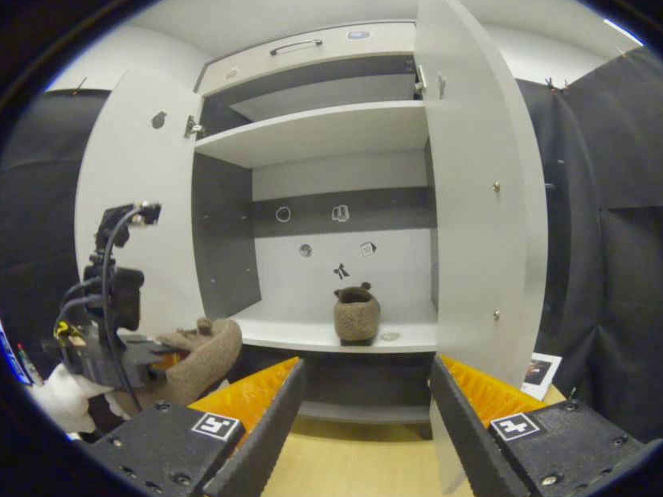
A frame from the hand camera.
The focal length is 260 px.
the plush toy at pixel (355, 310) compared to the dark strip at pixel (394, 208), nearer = plush toy
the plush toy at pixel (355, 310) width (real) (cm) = 8
